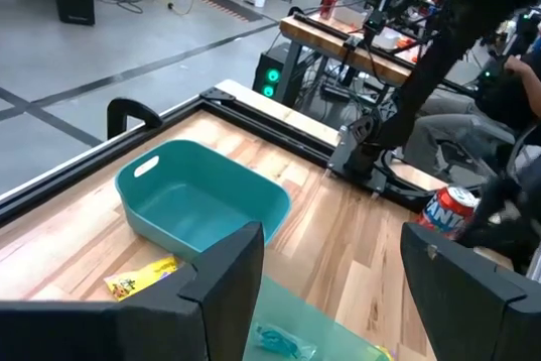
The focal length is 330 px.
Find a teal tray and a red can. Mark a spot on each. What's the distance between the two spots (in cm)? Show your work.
Teal tray: at (193, 195), depth ~ 50.9 cm
Red can: at (448, 210), depth ~ 53.2 cm
Offset across the image ~ 40.9 cm
Depth offset = 53.2 - 50.9 = 2.3 cm
Straight-line distance = sqrt(offset across the image**2 + depth offset**2) = sqrt(40.9**2 + 2.3**2) = 41.0 cm
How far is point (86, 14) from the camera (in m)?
2.779
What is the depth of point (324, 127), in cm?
83.5
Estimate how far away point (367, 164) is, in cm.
66.2
